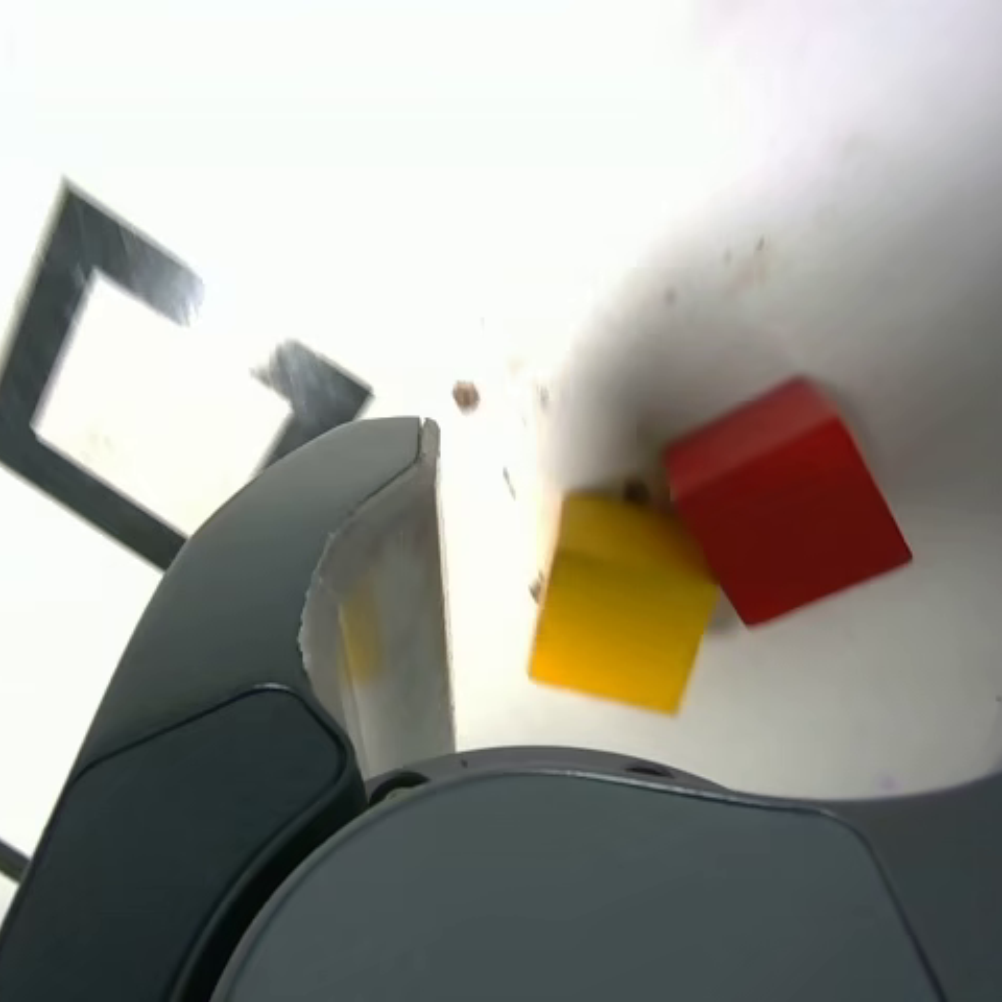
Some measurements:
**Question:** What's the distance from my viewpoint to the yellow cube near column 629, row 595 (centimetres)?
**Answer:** 20.4 cm.

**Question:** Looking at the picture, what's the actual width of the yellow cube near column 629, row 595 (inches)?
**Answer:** 1.6 in.

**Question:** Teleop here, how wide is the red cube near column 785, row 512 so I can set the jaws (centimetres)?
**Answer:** 3.9 cm.

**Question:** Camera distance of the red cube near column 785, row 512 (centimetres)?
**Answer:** 18.5 cm.

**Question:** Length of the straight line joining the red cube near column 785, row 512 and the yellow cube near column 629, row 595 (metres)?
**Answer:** 0.042 m.

